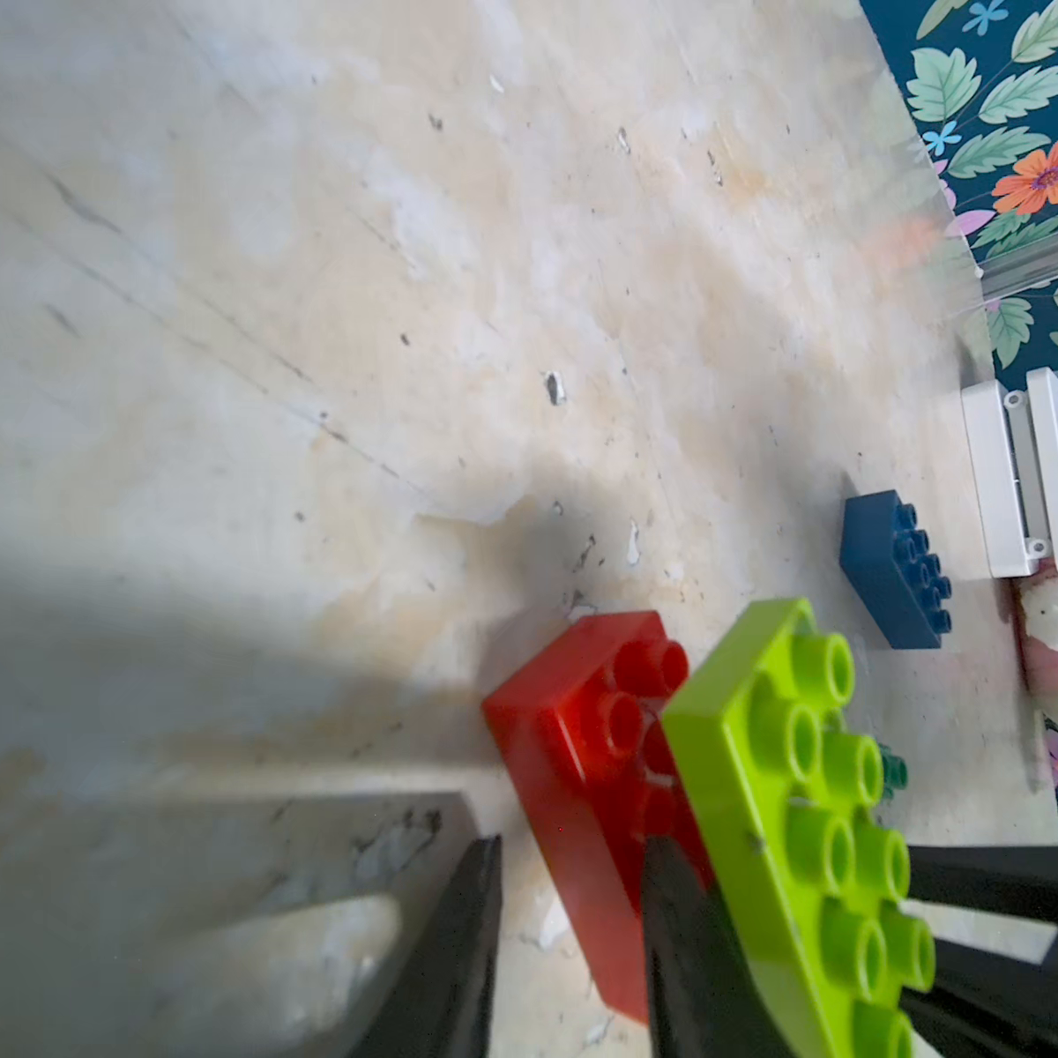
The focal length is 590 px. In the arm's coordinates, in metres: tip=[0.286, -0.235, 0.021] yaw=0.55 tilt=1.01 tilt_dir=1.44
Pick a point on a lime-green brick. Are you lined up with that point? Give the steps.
Lime-green brick: pixel (780, 777)
Where the gripper would land if lowered vertically: (576, 867)
Error right in the picture ≈ -0.002 m
Error up in the picture ≈ 0.015 m
Picture right, in the arm's axes = (cos(yaw), sin(yaw)) = (cos(0.55), sin(0.55)) = (0.853, 0.523)
Picture up, in the arm's axes = (-sin(yaw), cos(yaw)) = (-0.523, 0.853)
Move = error right × picture right + error up × picture up = -0.002 × (0.853, 0.523) + 0.015 × (-0.523, 0.853) = (-0.010, 0.012) m
New position = tip + move = (0.286, -0.235) + (-0.010, 0.012) = (0.276, -0.223) m
Length of the move = √((-0.010)² + 0.012²) = 0.016 m
Lined up (within 0.02 m)? 0.016 < 0.02, so yes
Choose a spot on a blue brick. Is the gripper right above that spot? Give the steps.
Blue brick: pixel (892, 567)
Where the gripper would land if lowered vertically: (576, 867)
Error right in the picture ≈ 0.152 m
Error up in the picture ≈ 0.065 m
Picture right, in the arm's axes = (cos(yaw), sin(yaw)) = (cos(0.55), sin(0.55)) = (0.853, 0.523)
Picture up, in the arm's axes = (-sin(yaw), cos(yaw)) = (-0.523, 0.853)
Move = error right × picture right + error up × picture up = 0.152 × (0.853, 0.523) + 0.065 × (-0.523, 0.853) = (0.096, 0.135) m
New position = tip + move = (0.286, -0.235) + (0.096, 0.135) = (0.382, -0.100) m
Length of the move = √(0.096² + 0.135²) = 0.166 m
Lined up (within 0.02 m)? 0.166 ≥ 0.02, so no
